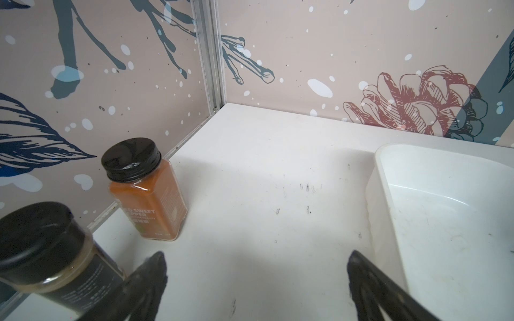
<question>In the end effector frame, what up/down move lines me up with the dark-labelled jar at <54, 263>? Tell me briefly.</question>
<answer>Move 1.4 centimetres down.</answer>
<question>Say how far the tool tip is from the orange-filled jar at <143, 187>. Tell me briefly.</question>
<answer>Around 11.7 centimetres to the orange-filled jar at <143, 187>.</answer>
<question>Quick check: fingertips to the dark-labelled jar at <54, 263>, along the approach axis, how far? Tell me briefly.</question>
<answer>0.7 centimetres forward.</answer>
<question>Does the dark-labelled jar at <54, 263> sit on the left-hand side of the gripper in this picture? True or false?</question>
<answer>True</answer>
